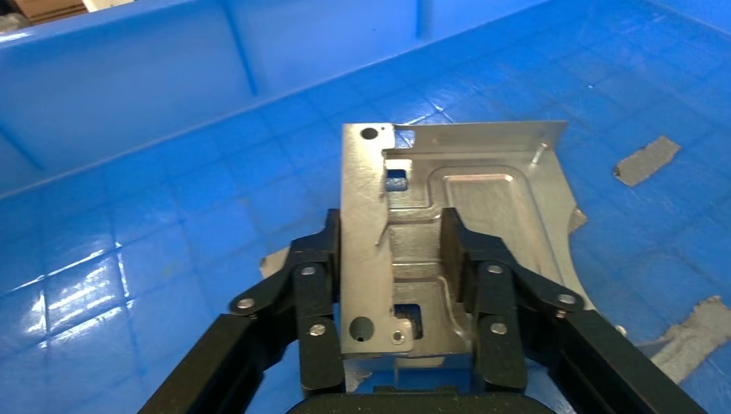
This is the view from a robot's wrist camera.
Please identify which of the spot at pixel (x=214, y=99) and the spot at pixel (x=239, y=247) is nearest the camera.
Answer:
the spot at pixel (x=239, y=247)
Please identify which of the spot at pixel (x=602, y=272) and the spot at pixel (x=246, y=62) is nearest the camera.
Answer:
the spot at pixel (x=602, y=272)
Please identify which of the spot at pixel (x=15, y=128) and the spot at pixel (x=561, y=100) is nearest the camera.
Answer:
the spot at pixel (x=15, y=128)
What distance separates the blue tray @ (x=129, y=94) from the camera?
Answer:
20.3 cm
